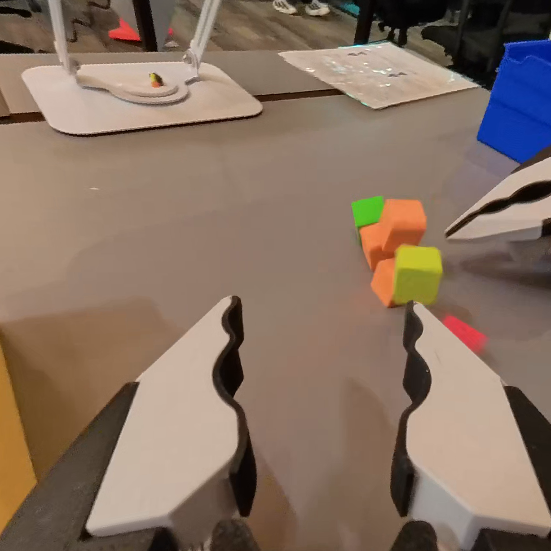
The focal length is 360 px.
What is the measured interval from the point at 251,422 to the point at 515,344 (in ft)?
0.66

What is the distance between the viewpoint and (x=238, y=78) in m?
0.56

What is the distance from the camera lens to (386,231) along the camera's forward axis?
26.4cm

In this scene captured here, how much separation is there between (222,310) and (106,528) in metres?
0.07

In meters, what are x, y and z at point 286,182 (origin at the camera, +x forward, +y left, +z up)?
(0.380, -0.014, 0.087)

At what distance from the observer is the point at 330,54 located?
2.270ft

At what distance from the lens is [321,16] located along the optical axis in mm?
4048

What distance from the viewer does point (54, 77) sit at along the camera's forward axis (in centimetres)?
48.8

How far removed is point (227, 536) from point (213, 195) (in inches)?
12.69

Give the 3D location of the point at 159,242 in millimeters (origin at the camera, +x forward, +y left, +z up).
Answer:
(301, 85, 22)

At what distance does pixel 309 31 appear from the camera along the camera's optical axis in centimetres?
360.7

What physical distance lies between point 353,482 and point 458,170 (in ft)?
1.29

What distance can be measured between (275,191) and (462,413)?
31.6cm

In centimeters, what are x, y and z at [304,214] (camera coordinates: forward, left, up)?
(34.4, -2.9, 5.2)

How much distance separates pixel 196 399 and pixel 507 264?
1.062 ft

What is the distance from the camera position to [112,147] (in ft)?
1.31

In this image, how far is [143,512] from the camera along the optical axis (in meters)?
0.06

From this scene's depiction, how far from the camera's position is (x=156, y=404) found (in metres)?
0.09
